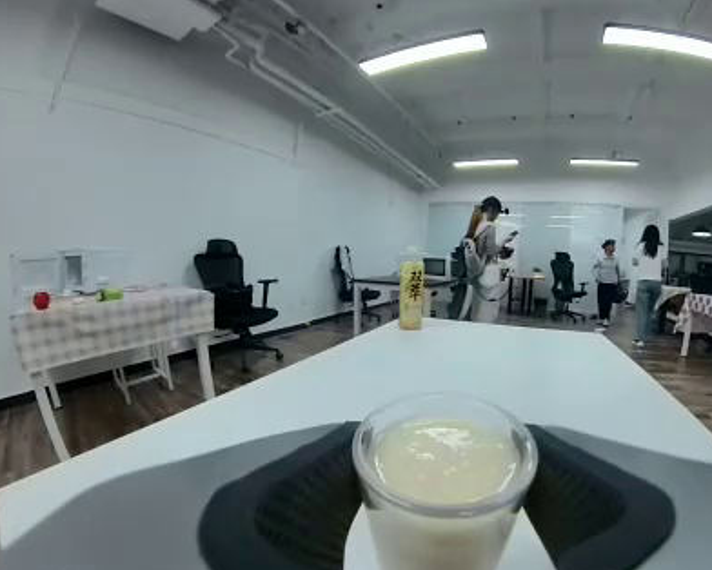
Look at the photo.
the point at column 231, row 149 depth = 2766 mm
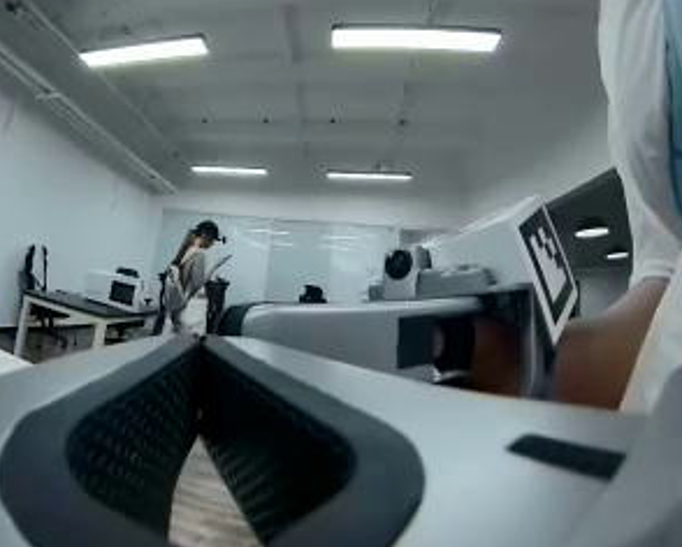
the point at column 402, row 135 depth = 5623 mm
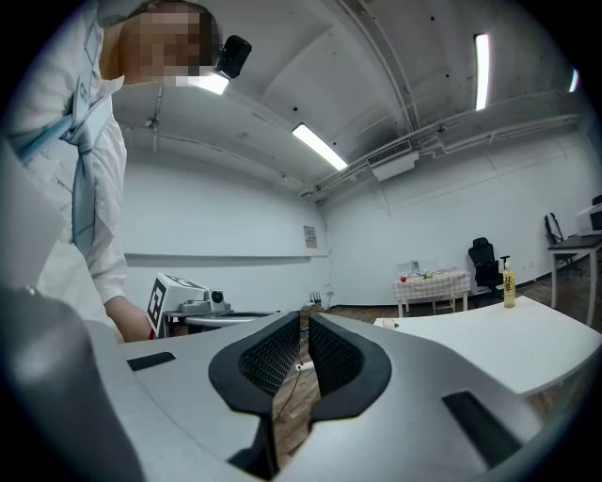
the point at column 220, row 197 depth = 2120 mm
